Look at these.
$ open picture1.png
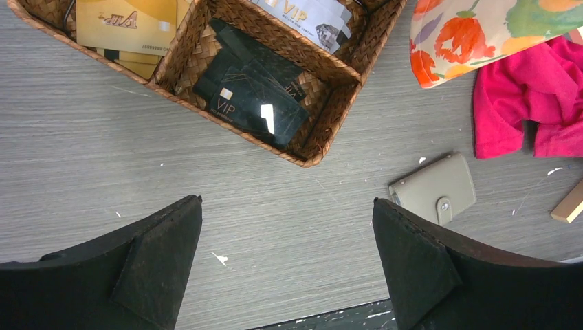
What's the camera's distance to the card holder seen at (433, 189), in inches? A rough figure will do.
15
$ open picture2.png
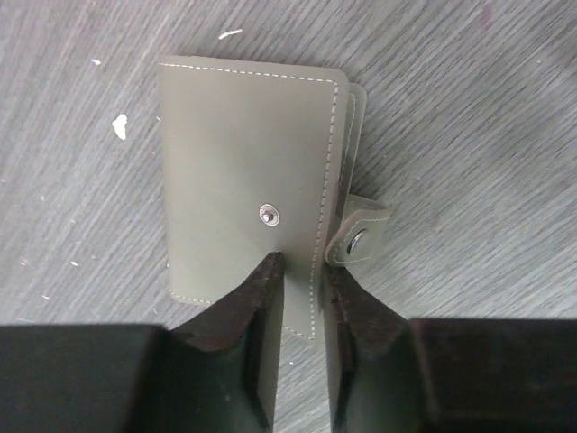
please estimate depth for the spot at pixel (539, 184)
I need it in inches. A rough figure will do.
5
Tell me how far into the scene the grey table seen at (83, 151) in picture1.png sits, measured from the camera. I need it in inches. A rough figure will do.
12
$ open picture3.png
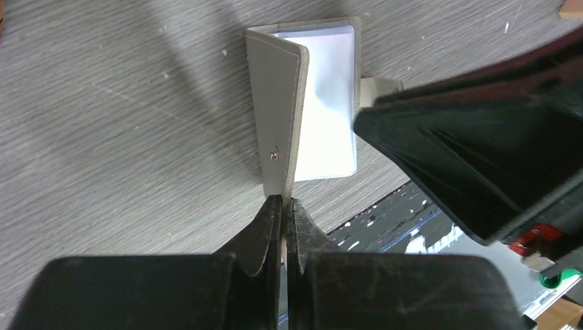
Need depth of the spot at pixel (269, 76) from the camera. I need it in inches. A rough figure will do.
6
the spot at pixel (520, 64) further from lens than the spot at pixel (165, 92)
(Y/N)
N
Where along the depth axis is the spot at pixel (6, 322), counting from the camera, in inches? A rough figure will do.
7
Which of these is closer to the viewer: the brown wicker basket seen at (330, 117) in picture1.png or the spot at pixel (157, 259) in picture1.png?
spot at pixel (157, 259) in picture1.png
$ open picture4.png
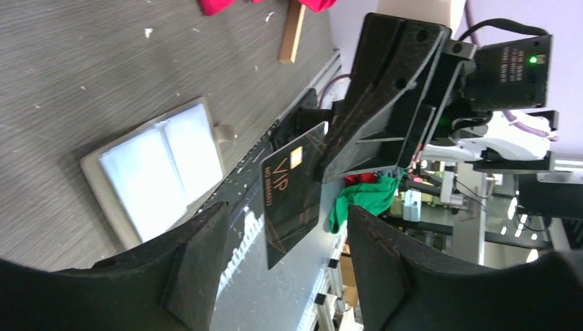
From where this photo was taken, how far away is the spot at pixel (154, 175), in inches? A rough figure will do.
11
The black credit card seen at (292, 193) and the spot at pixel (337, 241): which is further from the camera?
spot at pixel (337, 241)
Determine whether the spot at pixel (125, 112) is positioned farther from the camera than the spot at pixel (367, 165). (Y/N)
Y
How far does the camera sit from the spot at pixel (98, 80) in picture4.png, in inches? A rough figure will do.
9
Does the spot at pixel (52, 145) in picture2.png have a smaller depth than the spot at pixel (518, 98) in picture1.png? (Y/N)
Y
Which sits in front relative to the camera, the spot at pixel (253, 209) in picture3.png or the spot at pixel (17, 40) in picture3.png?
spot at pixel (17, 40) in picture3.png
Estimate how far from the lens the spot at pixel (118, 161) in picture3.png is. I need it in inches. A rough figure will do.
7
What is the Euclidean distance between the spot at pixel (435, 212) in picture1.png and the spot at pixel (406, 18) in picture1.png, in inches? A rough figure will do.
9
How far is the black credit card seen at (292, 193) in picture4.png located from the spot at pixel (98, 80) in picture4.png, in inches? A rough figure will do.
7
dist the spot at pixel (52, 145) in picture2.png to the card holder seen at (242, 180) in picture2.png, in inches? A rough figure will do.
4
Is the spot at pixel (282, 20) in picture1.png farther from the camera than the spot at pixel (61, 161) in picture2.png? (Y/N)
Y
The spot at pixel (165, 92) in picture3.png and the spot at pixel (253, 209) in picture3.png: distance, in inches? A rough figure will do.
4
